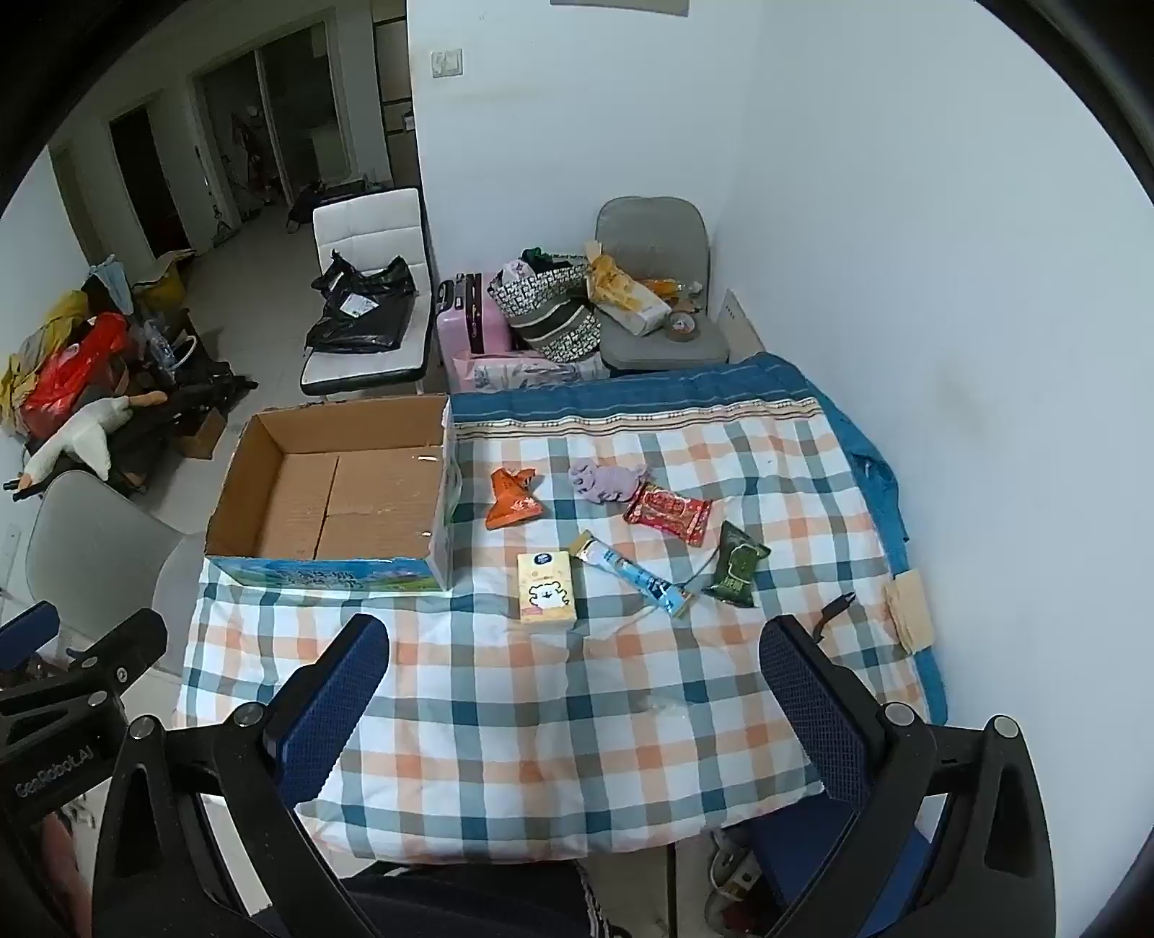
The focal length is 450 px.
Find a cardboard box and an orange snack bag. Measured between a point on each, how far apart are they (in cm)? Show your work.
Cardboard box: at (338, 496), depth ≈ 61.6 cm
Orange snack bag: at (514, 506), depth ≈ 59.4 cm
Offset in the image plane ≈ 28.1 cm
Depth offset = 61.6 - 59.4 = 2.2 cm
Total distance = √(offset in the image plane² + depth offset²) = √(28.1² + 2.2²) = 28.2 cm
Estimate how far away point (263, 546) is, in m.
0.555
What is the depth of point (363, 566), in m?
0.462
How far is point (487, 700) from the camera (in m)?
0.477
